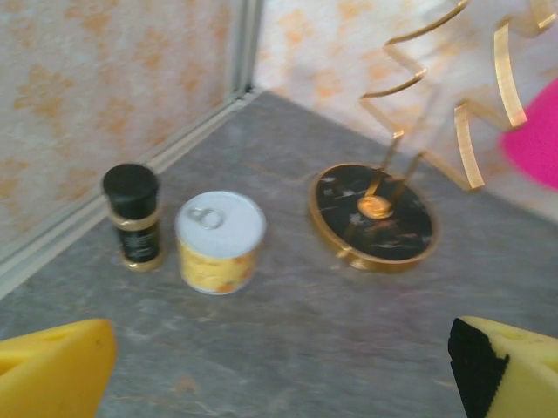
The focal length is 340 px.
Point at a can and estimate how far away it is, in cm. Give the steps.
Pixel: (220, 240)
Edges: (200, 291), (231, 192)
Apparent size = √((231 - 200)² + (291 - 192)²) = 104 px
Physical size ≈ 9.5 cm
Depth = focal length × physical size / apparent size = 340 × 9.5 / 104 = 31.1 cm
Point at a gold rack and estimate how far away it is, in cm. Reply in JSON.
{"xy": [373, 216], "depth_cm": 39.4}
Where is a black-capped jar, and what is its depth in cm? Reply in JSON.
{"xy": [132, 218], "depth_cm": 26.5}
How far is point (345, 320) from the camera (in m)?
0.325
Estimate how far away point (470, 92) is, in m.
0.457
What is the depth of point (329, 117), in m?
0.569
